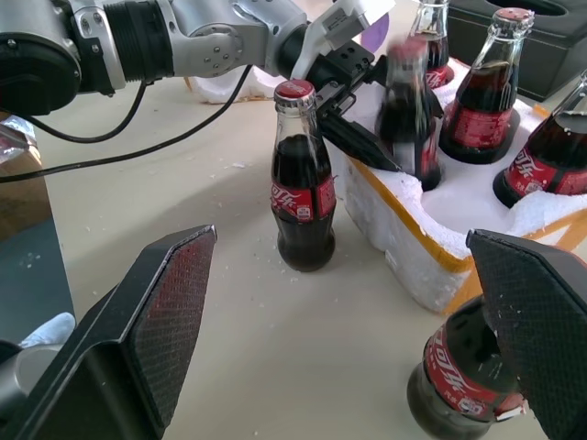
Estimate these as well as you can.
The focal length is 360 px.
Prompt: Work out how far the point at (x=498, y=291) is from the camera's viewpoint. Use cm. Leave out the unit.
Response: 8.7

Prompt: distance camera the point at (x=313, y=224)
Use cm. Leave out the unit.
Response: 29.4

Prompt: the point at (x=504, y=278) or the point at (x=193, y=182) nearer to camera
Response: point at (x=504, y=278)

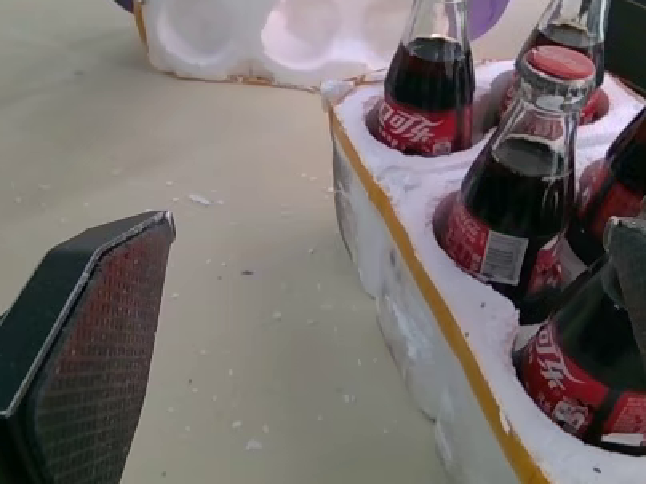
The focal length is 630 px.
Prompt: Work out how far the point at (x=389, y=294) is from the camera's viewpoint. Use cm. Leave out the unit.
Response: 32.4

Prompt: distance camera the point at (x=432, y=465)
Use cm. Leave out the unit.
Response: 30.6

Prompt: the point at (x=51, y=384) or the point at (x=427, y=452) nearer to camera
Response: point at (x=51, y=384)

